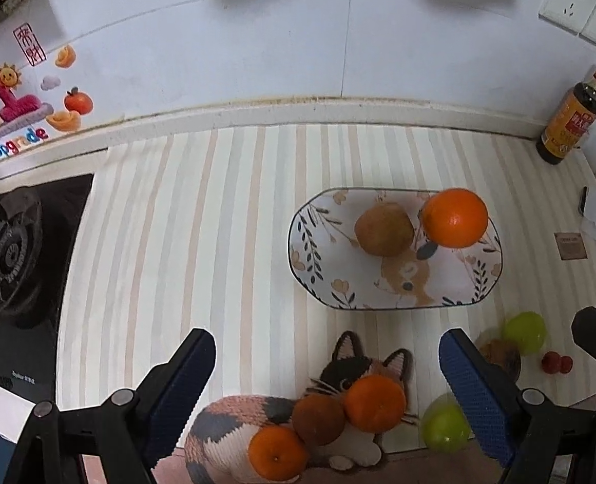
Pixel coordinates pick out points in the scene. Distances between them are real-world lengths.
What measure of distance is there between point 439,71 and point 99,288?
1.916 feet

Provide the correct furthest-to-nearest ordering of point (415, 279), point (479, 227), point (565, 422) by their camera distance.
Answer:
point (415, 279), point (479, 227), point (565, 422)

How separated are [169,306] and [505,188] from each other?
52.3 cm

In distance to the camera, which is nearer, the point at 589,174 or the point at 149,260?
the point at 149,260

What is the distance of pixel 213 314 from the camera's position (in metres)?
0.365

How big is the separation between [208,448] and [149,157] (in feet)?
1.437

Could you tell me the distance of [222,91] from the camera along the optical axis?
0.430 metres

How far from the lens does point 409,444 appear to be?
11.32 inches

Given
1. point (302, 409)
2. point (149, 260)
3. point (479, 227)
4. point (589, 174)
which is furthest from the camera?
point (589, 174)

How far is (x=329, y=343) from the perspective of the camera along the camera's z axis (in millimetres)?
345

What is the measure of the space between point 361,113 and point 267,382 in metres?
0.405

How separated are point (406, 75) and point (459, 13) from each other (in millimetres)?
130

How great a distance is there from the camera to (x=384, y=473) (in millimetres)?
276

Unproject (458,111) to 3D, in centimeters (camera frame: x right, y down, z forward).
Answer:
(26.0, -21.8, 43.7)

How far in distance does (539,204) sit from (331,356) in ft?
1.351

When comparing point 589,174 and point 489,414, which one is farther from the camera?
point 589,174

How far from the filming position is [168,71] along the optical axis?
38.3cm

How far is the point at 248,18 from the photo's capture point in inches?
12.44

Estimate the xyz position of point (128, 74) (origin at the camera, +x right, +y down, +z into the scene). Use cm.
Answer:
(-26.0, -24.8, 37.4)

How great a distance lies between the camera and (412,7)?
0.290 m

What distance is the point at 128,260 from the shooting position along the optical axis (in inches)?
15.73

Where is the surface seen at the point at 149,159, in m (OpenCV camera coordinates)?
(-0.249, -0.135, 0.470)

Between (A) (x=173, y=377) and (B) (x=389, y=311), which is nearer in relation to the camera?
(A) (x=173, y=377)
